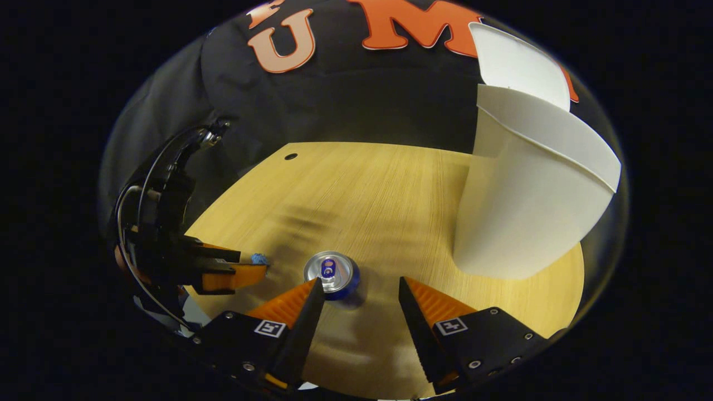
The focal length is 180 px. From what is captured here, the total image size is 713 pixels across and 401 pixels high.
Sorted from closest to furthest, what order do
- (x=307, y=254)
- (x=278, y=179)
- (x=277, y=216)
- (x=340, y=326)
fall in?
(x=340, y=326), (x=307, y=254), (x=277, y=216), (x=278, y=179)

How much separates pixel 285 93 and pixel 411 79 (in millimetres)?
408

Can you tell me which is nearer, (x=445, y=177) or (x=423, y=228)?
(x=423, y=228)

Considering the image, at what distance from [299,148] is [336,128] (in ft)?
0.605

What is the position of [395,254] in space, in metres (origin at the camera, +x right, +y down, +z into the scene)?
(0.065, 0.097, 0.294)

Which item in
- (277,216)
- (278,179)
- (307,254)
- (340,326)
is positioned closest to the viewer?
(340,326)

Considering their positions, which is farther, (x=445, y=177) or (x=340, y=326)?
(x=445, y=177)

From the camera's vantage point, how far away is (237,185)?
538mm

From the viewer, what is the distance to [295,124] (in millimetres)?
589

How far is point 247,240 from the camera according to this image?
0.353 meters

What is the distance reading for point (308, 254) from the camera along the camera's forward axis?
31.5cm

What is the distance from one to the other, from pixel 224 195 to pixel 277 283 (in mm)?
443

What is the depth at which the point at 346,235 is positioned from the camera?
0.338 m

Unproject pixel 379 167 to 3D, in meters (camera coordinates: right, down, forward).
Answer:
(0.061, -0.120, 0.487)

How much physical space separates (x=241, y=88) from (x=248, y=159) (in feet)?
1.275

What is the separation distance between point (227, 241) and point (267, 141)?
55.1cm

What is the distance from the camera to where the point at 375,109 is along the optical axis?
458mm

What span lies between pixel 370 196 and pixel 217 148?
719mm

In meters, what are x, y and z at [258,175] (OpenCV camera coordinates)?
(-0.350, -0.120, 0.558)

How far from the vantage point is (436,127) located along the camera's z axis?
1.453ft

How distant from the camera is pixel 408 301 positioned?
0.112m

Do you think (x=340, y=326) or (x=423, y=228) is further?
(x=423, y=228)

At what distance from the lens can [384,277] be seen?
10.43 inches
